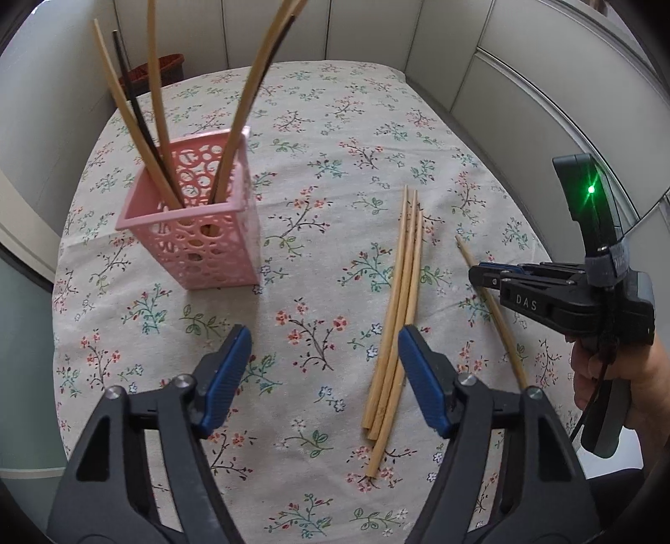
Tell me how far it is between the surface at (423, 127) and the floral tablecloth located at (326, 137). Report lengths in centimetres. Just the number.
15.9

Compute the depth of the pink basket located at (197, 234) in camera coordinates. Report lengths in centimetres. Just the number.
13.2

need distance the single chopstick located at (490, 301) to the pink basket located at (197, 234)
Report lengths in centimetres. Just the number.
24.7

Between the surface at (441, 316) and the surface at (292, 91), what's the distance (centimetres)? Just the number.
38.1

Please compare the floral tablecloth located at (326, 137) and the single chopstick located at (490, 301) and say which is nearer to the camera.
single chopstick

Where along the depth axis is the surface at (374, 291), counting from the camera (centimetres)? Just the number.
20.8

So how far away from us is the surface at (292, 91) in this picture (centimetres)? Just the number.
34.3

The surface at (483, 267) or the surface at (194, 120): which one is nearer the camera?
surface at (483, 267)

